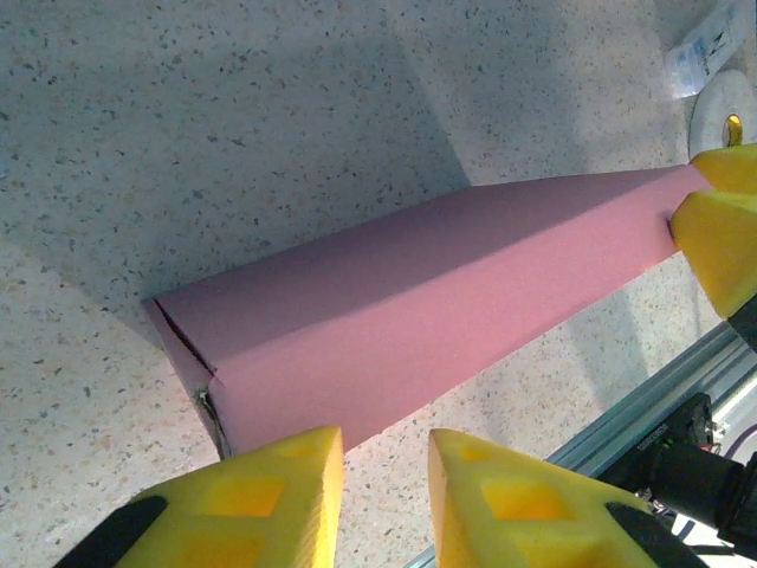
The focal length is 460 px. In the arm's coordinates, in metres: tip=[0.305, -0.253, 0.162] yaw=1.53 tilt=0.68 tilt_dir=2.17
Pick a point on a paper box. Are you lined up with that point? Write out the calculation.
Paper box: at (438, 309)
Going straight down, the gripper lands at: (357, 433)
Gap right in the image ≈ 0.024 m
Gap up in the image ≈ 0.025 m
Image right, in the arm's axes = (cos(yaw), sin(yaw)) = (cos(1.53), sin(1.53)) = (0.041, 0.999)
Image up, in the arm's axes = (-sin(yaw), cos(yaw)) = (-0.999, 0.041)
Move = gap right × image right + gap up × image up = 0.024 × (0.041, 0.999) + 0.025 × (-0.999, 0.041) = (-0.024, 0.025) m
New position = tip + move = (0.305, -0.253) + (-0.024, 0.025) = (0.281, -0.228) m
Distance to move = √((-0.024)² + 0.025²) = 0.035 m
Lined up (within 0.02 m)? 0.035 ≥ 0.02, so no
